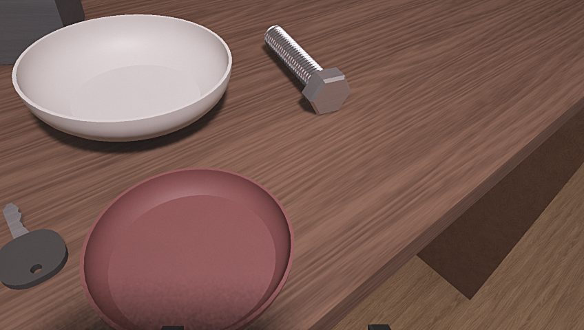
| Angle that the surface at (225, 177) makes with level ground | 78 degrees |
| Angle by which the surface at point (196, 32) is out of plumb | 7 degrees |
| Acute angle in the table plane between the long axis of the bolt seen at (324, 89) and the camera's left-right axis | 63 degrees |
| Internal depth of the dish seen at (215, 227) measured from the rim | 1cm |
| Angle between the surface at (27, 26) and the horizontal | 90 degrees |
